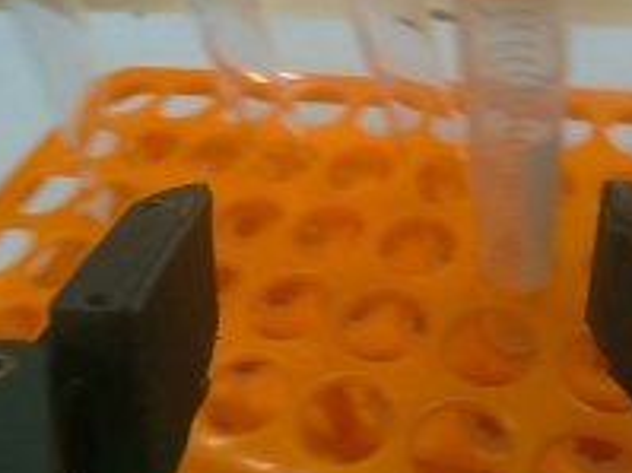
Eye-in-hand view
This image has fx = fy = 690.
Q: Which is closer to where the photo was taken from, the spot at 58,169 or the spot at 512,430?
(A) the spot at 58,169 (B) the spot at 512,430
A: B
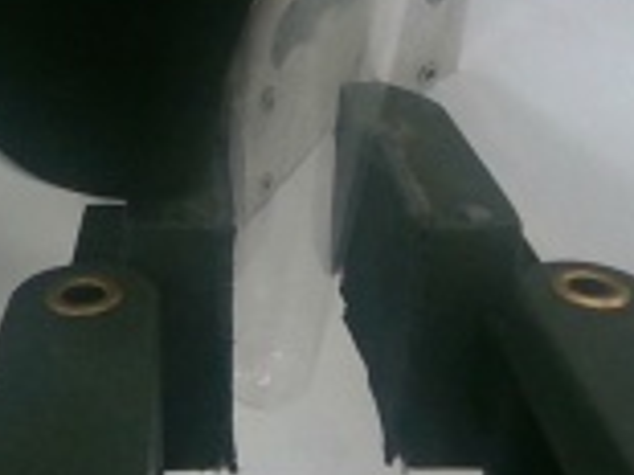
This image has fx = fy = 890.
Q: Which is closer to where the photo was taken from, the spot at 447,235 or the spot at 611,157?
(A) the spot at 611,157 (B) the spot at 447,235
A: B
